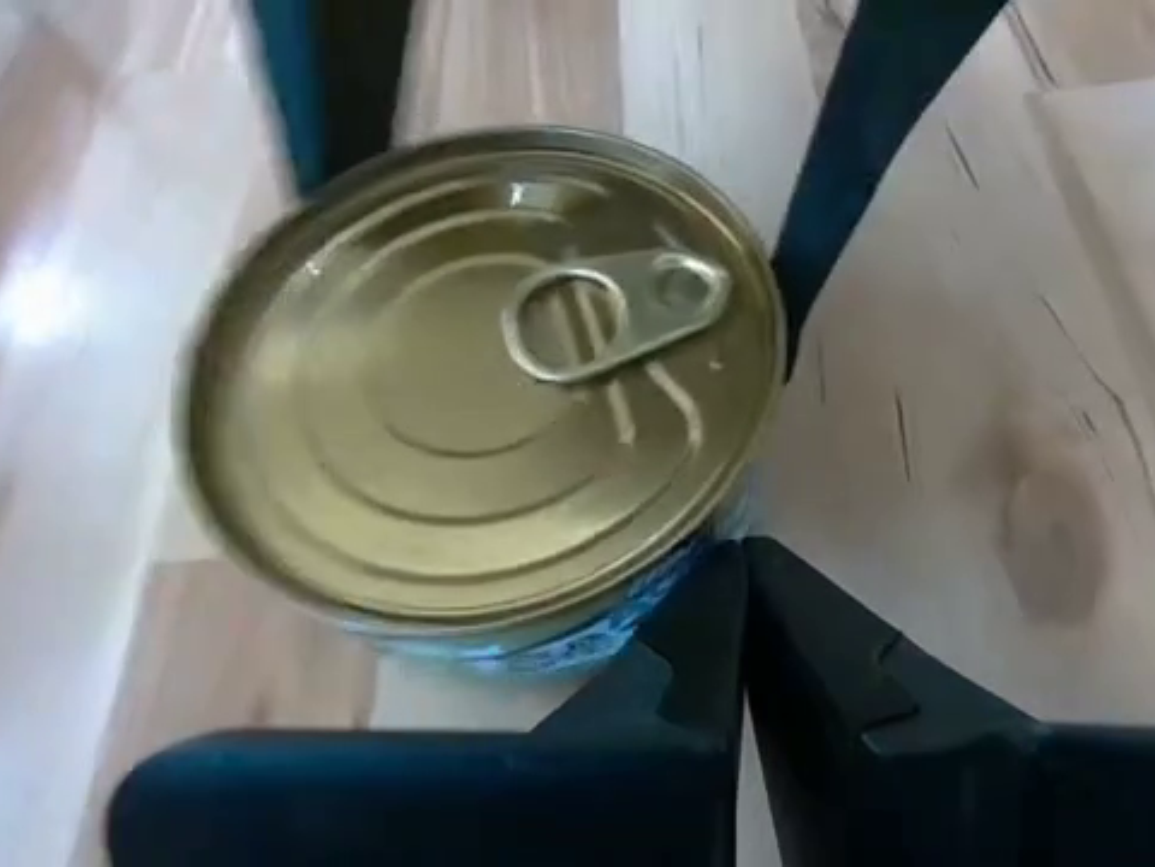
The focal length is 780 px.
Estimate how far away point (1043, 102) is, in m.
0.177
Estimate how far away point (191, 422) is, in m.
0.104
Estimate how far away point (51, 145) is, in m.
0.201
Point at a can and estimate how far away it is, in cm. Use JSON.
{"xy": [487, 372], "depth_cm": 10.6}
